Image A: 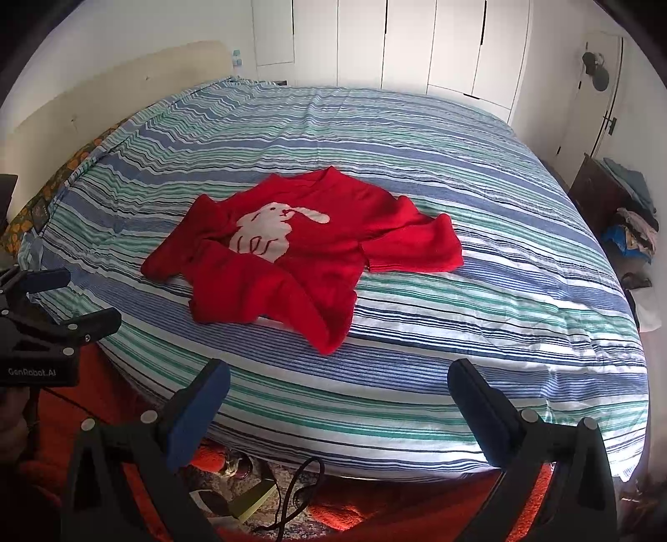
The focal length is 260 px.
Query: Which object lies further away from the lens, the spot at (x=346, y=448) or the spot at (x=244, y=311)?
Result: The spot at (x=244, y=311) is further away.
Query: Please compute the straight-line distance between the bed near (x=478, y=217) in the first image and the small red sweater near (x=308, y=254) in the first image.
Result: About 360 mm.
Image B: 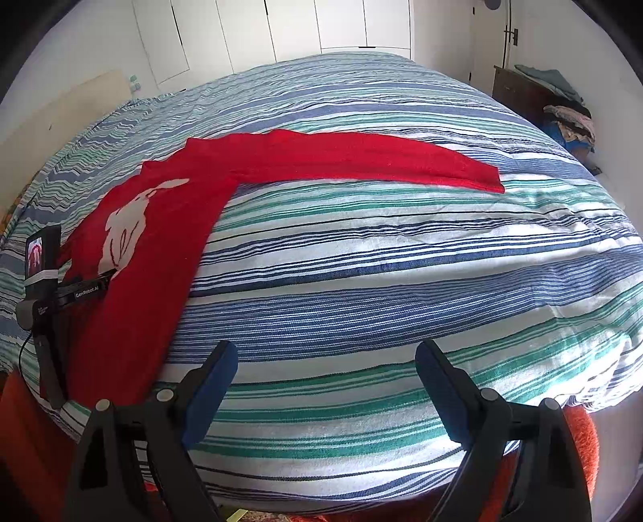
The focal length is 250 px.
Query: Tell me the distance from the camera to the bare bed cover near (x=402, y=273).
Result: Approximately 179 mm.
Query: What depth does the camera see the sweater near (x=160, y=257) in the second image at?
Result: Roughly 221 mm.
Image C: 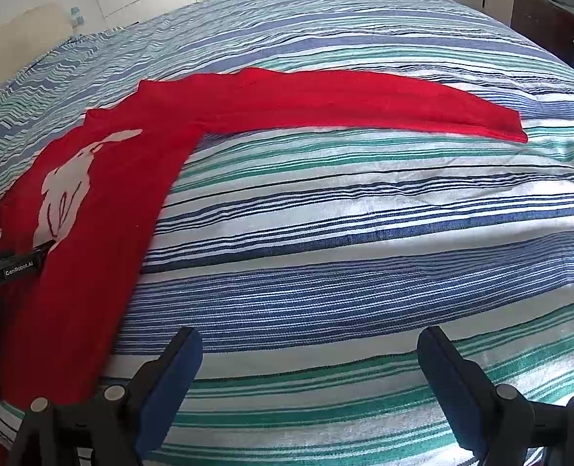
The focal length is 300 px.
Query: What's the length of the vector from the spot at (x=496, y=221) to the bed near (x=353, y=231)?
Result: That's roughly 100 mm.
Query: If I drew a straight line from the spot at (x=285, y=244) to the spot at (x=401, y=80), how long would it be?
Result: Somewhere around 242 mm.
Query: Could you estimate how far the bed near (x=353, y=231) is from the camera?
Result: 181 mm.
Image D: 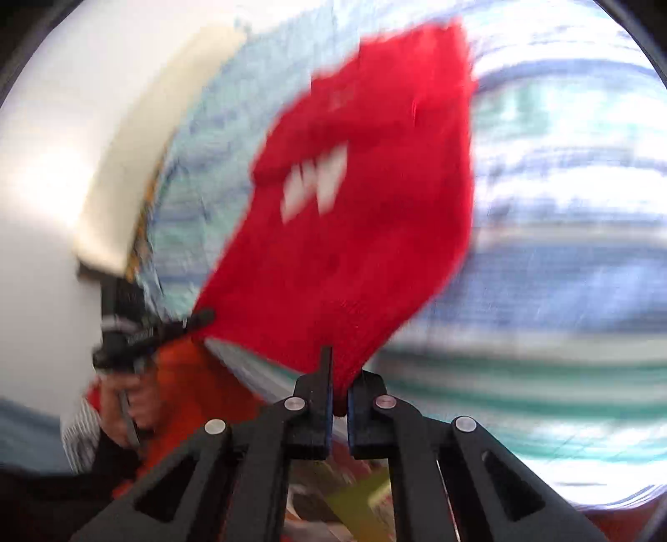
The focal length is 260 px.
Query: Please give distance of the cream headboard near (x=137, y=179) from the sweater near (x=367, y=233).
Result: That's roughly 1132 mm.
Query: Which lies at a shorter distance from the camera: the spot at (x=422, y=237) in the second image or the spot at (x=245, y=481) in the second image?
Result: Pretty sure it's the spot at (x=245, y=481) in the second image.
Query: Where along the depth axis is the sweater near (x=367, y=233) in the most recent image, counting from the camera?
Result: Roughly 215 mm.
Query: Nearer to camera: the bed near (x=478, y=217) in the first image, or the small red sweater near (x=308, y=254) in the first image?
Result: Closer: the small red sweater
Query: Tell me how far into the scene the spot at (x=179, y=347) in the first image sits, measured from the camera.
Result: Roughly 302 mm from the viewpoint.
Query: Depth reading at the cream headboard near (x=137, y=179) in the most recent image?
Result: Estimated at 791 mm.
